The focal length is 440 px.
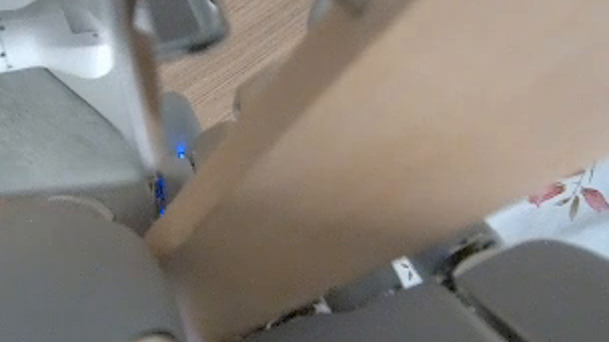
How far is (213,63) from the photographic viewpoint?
1.323 feet

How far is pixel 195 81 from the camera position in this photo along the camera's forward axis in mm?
415

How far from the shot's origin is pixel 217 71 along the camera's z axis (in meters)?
0.41

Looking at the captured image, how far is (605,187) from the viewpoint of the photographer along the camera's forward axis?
0.36 m

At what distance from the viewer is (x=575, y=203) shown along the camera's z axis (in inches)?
14.48

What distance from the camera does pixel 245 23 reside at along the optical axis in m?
0.38
